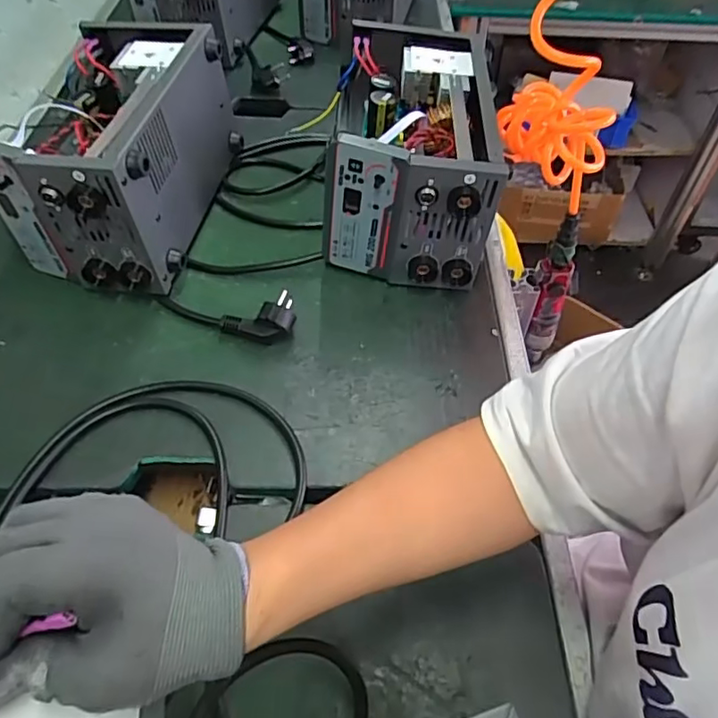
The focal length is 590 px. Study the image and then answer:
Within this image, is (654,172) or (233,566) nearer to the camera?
(233,566)

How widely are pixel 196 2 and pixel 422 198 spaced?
56.5 cm

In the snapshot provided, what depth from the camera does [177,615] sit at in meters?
0.286

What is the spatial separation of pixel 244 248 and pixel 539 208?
113.3 centimetres

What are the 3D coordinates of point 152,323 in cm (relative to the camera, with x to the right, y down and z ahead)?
(-20.8, -3.8, 60.6)

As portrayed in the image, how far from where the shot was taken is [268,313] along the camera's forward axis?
0.570 meters

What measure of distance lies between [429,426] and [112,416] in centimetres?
28.2

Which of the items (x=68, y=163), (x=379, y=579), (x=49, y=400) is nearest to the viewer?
(x=379, y=579)

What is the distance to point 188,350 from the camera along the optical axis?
587 millimetres

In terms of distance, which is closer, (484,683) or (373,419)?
(484,683)

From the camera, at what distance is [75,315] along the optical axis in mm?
611

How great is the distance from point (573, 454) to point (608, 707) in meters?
0.137

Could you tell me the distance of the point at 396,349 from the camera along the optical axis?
588mm

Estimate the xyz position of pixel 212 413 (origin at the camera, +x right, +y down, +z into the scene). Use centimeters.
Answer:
(-13.1, 4.7, 54.3)

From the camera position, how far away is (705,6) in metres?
1.171

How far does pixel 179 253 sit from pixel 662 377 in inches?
19.21

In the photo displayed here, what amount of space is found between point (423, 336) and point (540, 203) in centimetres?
113.9

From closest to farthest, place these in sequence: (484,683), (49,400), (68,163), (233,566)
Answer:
(233,566), (484,683), (68,163), (49,400)

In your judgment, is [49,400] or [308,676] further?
[49,400]

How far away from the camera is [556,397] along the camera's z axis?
1.174ft

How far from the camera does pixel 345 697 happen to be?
1.349ft

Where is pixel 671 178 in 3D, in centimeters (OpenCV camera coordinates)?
(93.0, -54.1, 169.2)

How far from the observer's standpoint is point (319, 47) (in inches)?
39.11
